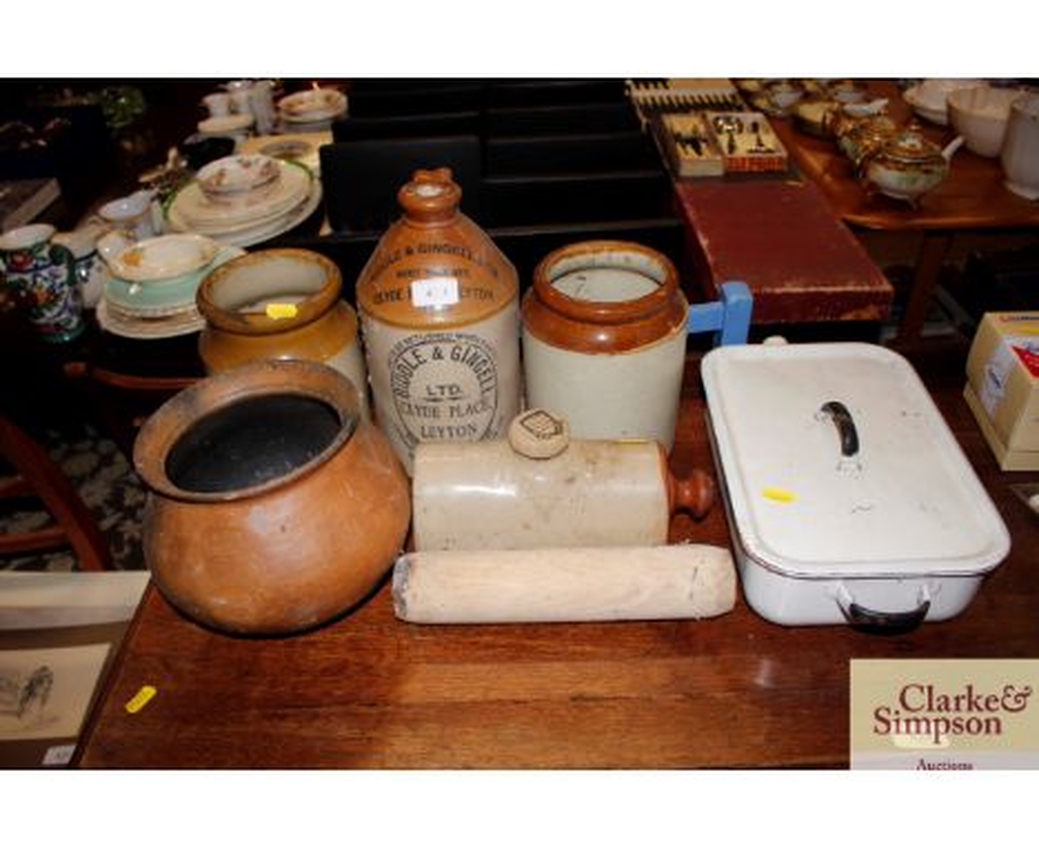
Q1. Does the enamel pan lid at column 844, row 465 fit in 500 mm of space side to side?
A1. yes

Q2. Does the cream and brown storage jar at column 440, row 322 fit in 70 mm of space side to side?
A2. no

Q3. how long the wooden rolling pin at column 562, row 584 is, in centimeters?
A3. Roughly 33.2 cm at its longest.

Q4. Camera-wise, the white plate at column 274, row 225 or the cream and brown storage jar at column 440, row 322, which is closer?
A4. The cream and brown storage jar is closer.

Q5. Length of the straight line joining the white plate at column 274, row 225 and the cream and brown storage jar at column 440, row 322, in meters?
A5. Best guess: 0.892 m.

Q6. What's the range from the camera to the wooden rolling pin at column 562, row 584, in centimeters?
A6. Close to 104.1 cm.

